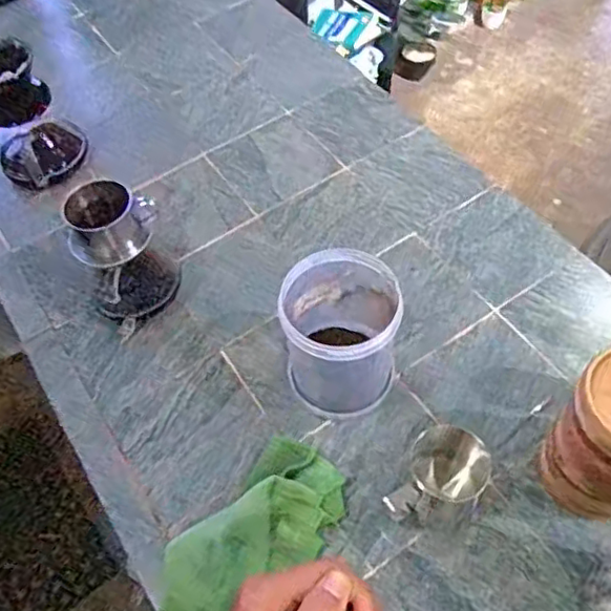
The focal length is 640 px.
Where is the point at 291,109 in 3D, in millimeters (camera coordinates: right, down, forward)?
(-22, -308, 1002)

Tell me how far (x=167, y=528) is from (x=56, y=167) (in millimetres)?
548

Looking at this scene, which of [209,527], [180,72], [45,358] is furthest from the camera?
[180,72]

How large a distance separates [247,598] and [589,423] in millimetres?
299

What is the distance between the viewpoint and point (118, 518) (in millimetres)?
661

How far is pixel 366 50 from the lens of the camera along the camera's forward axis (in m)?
2.234

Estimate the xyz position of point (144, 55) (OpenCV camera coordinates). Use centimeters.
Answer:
(-28.1, -43.6, 111.1)

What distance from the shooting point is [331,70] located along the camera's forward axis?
1049 mm

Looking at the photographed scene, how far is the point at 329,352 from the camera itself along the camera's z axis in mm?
599

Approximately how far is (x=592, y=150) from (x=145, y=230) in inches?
84.44

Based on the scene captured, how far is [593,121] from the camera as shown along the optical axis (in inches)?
98.66

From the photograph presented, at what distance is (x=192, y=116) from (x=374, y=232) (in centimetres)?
37.5

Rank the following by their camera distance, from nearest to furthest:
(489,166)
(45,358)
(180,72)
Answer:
(45,358), (180,72), (489,166)

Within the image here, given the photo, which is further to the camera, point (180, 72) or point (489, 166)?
point (489, 166)

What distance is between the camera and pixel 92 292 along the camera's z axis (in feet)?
2.596

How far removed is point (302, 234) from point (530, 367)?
338mm

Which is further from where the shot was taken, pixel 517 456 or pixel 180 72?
pixel 180 72

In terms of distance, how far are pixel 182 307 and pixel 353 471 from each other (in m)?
0.290

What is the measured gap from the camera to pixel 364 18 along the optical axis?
2.134m

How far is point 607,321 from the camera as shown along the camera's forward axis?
75.2cm

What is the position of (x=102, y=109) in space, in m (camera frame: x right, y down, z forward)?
(-0.337, -0.325, 1.059)

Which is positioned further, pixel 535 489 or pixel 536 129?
pixel 536 129

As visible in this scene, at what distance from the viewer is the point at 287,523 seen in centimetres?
60.7
